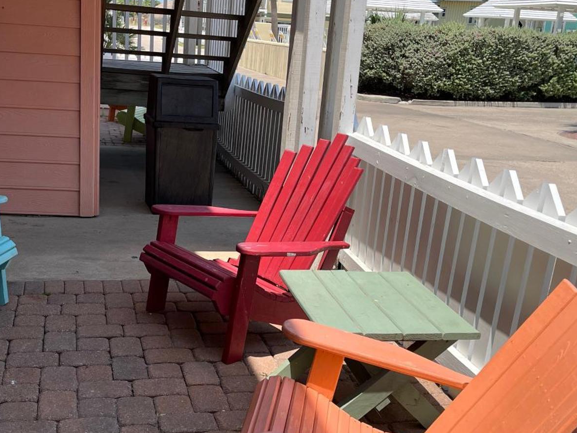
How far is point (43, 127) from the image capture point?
17.4 ft

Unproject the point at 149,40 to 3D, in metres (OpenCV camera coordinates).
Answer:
(-2.70, -3.40, 14.27)

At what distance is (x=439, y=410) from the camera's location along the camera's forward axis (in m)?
2.73

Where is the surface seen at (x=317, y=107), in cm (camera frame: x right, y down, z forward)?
(18, -67, 458)

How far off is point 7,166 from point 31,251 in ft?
3.53

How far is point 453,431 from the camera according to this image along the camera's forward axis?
2.09 m

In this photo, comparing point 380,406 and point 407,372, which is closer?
point 407,372

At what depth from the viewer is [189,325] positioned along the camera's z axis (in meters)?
3.62

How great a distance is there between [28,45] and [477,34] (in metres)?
14.2

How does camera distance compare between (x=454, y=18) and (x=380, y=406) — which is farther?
(x=454, y=18)

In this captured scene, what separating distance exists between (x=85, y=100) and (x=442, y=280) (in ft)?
10.1

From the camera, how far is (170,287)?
4.16m

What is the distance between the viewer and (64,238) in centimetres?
491

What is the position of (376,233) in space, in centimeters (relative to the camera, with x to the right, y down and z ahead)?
(50, 9, 421)

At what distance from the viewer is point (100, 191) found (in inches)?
248

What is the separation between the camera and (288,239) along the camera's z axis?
371 cm

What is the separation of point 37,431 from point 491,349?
1769 mm

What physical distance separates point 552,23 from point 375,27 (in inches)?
888

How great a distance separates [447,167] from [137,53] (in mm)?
5244

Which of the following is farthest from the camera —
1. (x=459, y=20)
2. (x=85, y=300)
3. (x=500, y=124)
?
(x=459, y=20)

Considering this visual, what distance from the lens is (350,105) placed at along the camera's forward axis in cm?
448

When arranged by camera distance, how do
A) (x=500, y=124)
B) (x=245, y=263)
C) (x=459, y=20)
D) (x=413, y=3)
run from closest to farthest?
(x=245, y=263), (x=500, y=124), (x=413, y=3), (x=459, y=20)

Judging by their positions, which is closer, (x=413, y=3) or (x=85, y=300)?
(x=85, y=300)
